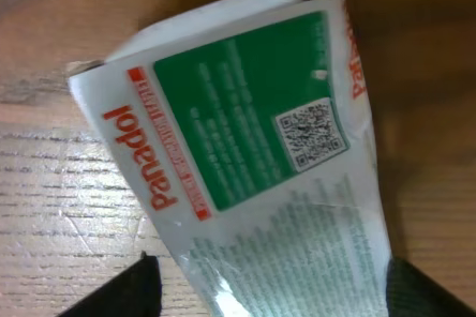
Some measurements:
### What is the packet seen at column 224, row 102's position relative to the fingertips, in the tool frame? Round it. Answer in a sentence.
Move the gripper 0.01 m to the left, 0.05 m up and 0.01 m back.

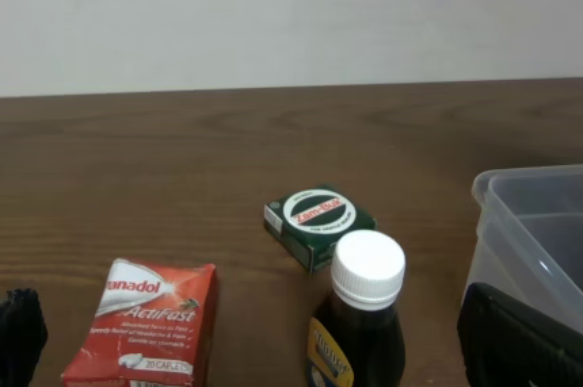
### What is the bottle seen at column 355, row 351's position relative to the fingertips, in the tool frame? Round it. Answer in a sentence.
Move the gripper 0.05 m to the right, 0.09 m down and 0.07 m forward.

